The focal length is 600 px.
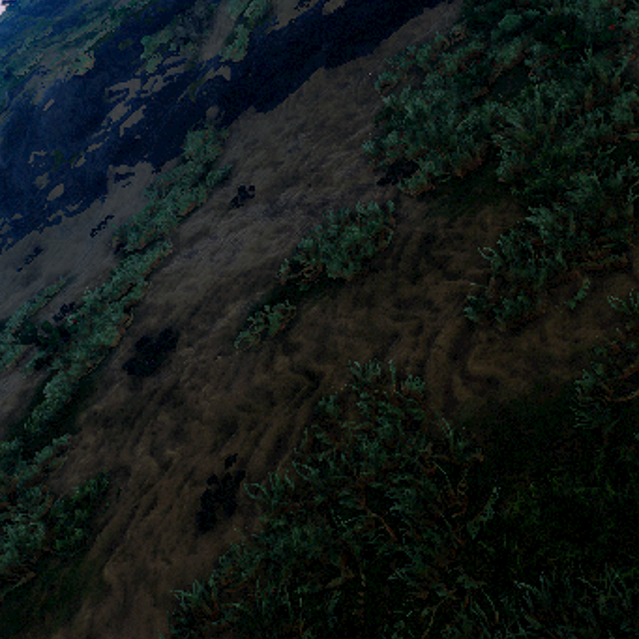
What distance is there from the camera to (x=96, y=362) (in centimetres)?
772

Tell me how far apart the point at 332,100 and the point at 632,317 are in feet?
26.1

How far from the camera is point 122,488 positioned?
5.17 metres

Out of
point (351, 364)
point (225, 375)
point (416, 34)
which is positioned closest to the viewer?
point (351, 364)

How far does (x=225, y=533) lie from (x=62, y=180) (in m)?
14.7

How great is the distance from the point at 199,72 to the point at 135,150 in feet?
8.07

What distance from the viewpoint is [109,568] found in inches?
176

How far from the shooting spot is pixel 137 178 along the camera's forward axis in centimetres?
1393

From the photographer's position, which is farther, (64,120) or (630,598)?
(64,120)

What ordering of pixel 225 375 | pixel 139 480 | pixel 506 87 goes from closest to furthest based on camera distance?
pixel 139 480, pixel 225 375, pixel 506 87

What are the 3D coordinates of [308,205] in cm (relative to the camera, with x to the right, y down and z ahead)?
(-13, -143, 730)

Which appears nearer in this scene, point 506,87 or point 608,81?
point 608,81

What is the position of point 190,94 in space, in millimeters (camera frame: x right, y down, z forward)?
(-2996, -5255, 13593)

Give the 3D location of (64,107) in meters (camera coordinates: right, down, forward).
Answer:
(-7.34, -6.21, 17.38)

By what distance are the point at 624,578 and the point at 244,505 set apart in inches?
92.5

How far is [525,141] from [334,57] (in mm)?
7105

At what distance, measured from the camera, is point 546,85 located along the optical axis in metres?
5.19

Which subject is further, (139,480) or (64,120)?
(64,120)

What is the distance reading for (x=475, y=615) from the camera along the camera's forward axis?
2602 mm

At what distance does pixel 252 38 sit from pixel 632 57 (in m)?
9.33

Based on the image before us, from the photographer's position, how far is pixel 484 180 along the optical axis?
494cm

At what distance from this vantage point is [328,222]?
6.45 meters

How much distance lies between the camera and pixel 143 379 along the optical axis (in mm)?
6474
